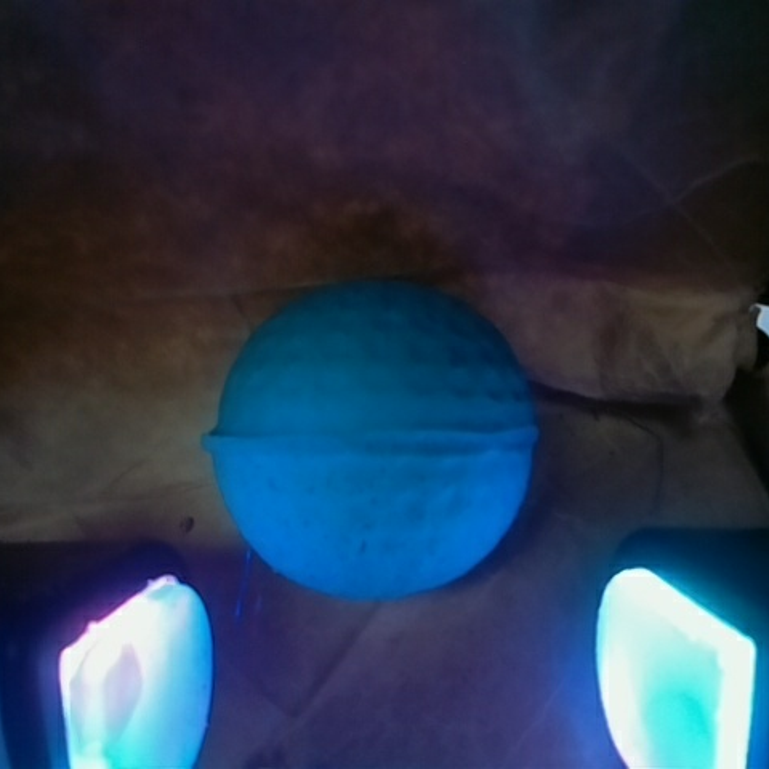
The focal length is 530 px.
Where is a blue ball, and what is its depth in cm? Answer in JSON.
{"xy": [369, 434], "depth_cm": 5.7}
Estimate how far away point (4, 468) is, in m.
0.084
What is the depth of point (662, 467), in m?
0.078
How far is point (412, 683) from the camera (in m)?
0.068
